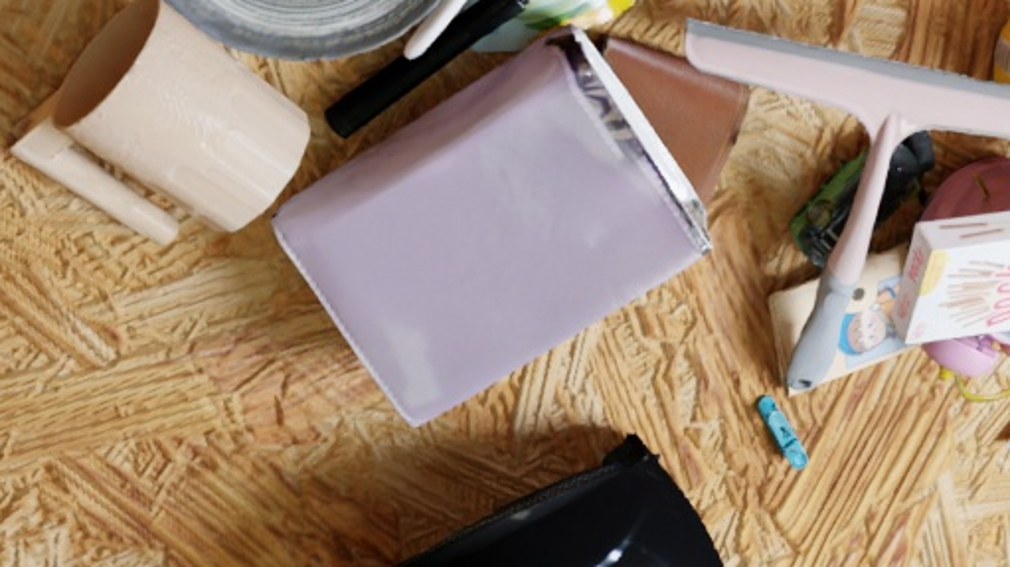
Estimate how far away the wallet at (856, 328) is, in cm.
116.2
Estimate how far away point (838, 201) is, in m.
1.10
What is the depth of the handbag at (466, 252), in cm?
99.3
